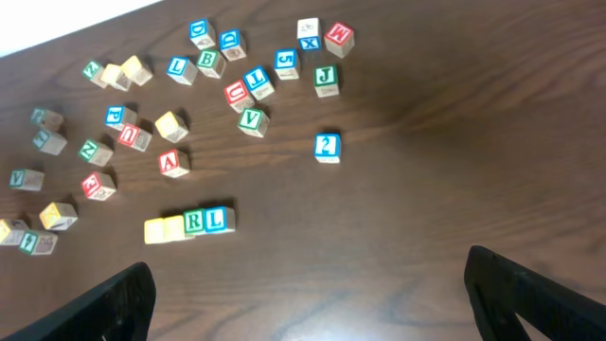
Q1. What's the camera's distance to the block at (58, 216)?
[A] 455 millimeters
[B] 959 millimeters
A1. [A]

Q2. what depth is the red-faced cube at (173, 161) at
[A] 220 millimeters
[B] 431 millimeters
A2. [B]

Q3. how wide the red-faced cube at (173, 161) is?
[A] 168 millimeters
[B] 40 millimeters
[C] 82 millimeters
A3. [B]

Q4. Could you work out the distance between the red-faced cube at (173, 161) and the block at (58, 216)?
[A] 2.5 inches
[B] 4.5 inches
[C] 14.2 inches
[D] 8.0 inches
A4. [D]

